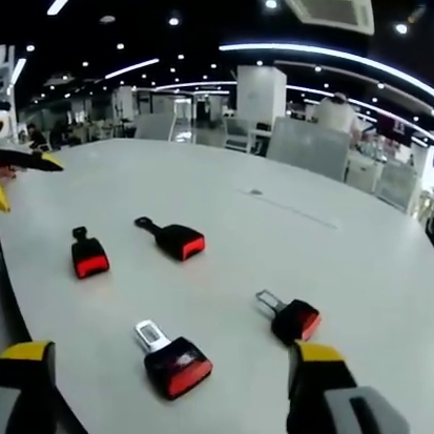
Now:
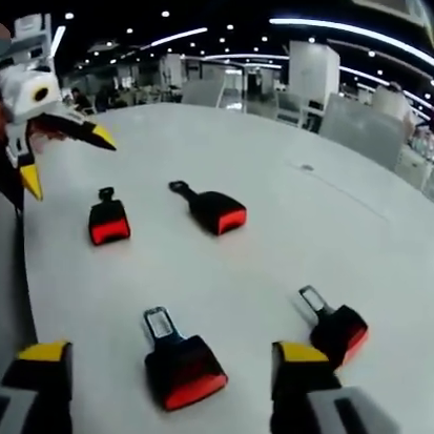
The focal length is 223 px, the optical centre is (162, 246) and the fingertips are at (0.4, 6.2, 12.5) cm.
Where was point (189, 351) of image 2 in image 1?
[178, 349]
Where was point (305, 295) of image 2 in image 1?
[261, 297]
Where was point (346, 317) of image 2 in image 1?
[297, 308]
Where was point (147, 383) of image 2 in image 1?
[148, 379]
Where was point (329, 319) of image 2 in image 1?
[283, 312]
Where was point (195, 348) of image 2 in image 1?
[182, 346]
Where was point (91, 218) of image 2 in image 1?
[74, 255]
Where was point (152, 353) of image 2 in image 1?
[148, 355]
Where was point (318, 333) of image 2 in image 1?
[276, 324]
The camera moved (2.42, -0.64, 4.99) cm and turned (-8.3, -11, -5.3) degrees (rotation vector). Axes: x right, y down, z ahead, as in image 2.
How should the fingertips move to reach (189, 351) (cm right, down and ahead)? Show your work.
Match in image 1: (178, 349)
Lens distortion: large, but it mostly cancels out here
Corrected for the turn = (178, 349) rotated by (8.3, 11, 5.3) degrees = (212, 317)
Parallax in y = 317 - 351 = -34 px
Pixels from centre = 317 - 246 = 71 px
Depth = (focal length * move down - pixels from centre * move ahead) / parallax = (223 * (-0.64) - 71 * 4.99) / (-34) = (-142.72 - 354.29) / (-34) = -497.01 / (-34) = 14.6 cm
Right of the camera ≈ 2.0 cm
Down from the camera ≈ 7.5 cm
From the fingertips = (right, down, depth) - fingertips = (2.0, 7.5, 14.6) - (0.4, 6.2, 12.5) = (1.6, 1.3, 2.1) cm
Is that point where the fingertips would close? no
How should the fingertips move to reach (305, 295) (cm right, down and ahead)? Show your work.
Match in image 1: (261, 297)
Lens distortion: too large to triangulate
Estimated depth ≈ 18.9 cm
Right of the camera ≈ 14.6 cm
Down from the camera ≈ 5.0 cm
From the fingertips = (right, down, depth) - fingertips = (14.6, 5.0, 18.9) - (0.4, 6.2, 12.5) = (14.2, -1.2, 6.4) cm
Is that point where the fingertips would close? no
